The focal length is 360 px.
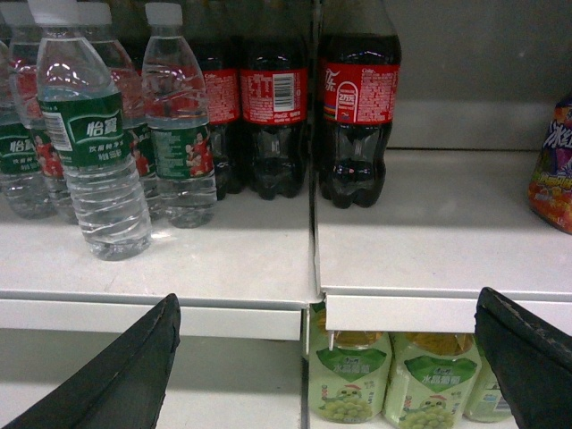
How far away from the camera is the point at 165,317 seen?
3.54 inches

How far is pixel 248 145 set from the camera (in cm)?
43.3

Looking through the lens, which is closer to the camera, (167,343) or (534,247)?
(167,343)

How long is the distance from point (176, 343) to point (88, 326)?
0.887 ft

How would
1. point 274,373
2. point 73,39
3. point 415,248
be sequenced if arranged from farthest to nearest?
point 274,373 → point 415,248 → point 73,39

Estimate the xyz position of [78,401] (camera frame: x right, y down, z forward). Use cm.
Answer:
(-3.7, 3.1, 6.2)

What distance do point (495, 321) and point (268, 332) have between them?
24.1 centimetres

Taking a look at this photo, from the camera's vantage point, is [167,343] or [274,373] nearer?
[167,343]

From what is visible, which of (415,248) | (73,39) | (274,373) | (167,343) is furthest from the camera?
(274,373)

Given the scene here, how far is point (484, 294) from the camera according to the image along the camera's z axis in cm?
9.5

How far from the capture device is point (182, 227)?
1.322ft

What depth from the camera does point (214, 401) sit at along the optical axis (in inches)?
19.55

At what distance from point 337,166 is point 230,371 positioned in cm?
34.9

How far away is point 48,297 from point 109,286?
53 mm

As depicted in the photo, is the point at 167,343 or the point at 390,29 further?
the point at 390,29

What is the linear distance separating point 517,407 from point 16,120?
46.3 centimetres

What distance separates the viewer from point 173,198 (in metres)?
0.385

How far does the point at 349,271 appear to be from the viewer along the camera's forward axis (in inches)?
12.72

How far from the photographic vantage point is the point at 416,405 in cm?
41.5

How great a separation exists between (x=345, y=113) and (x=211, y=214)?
0.611 ft

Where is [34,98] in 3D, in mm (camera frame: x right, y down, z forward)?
(-243, -119, 335)

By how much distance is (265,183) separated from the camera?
449 mm

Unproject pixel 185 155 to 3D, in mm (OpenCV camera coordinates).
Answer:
(-107, -69, 358)
